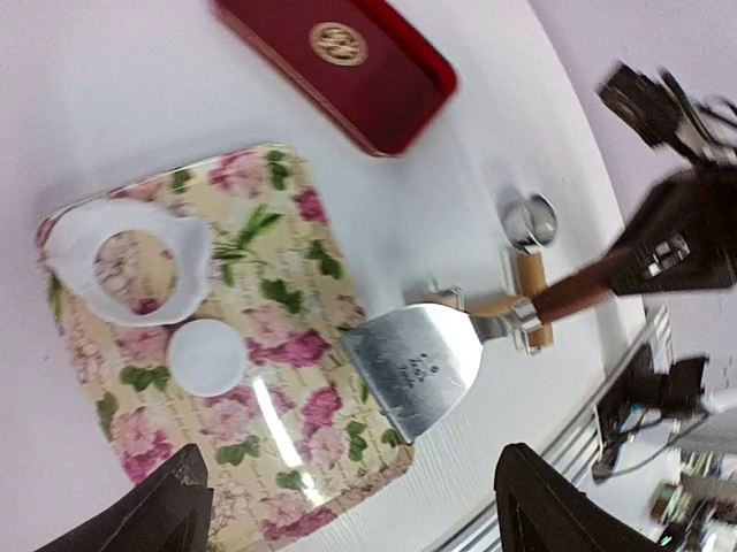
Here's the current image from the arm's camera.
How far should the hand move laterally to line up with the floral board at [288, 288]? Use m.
0.054m left
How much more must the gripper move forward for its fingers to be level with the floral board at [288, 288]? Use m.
approximately 0.197m
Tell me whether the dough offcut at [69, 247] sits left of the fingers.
yes
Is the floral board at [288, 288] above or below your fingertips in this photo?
above
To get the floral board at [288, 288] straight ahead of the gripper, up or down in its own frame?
down
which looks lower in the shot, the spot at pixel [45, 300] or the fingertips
the fingertips
